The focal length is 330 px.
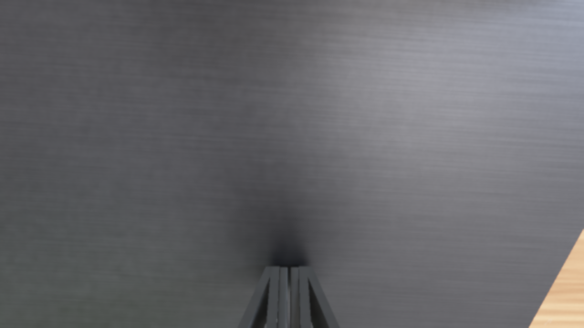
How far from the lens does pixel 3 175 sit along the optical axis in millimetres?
87

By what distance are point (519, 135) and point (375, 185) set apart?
0.123 ft

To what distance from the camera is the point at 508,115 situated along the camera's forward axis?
80 mm

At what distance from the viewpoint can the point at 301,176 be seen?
87 mm

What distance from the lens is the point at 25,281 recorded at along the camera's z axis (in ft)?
0.338

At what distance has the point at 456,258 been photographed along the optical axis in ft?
0.326

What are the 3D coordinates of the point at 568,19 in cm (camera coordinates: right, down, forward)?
(6.0, -3.1, 7.0)

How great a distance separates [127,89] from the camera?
0.077 meters

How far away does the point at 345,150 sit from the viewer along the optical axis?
0.084 metres

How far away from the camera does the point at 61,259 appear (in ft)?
0.326

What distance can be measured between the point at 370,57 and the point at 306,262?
2.43 inches

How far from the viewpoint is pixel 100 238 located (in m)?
0.096

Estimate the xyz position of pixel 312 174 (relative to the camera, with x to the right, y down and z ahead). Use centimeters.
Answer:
(0.5, 0.3, 8.7)

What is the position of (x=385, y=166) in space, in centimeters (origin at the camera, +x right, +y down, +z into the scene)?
(2.4, 0.1, 8.6)
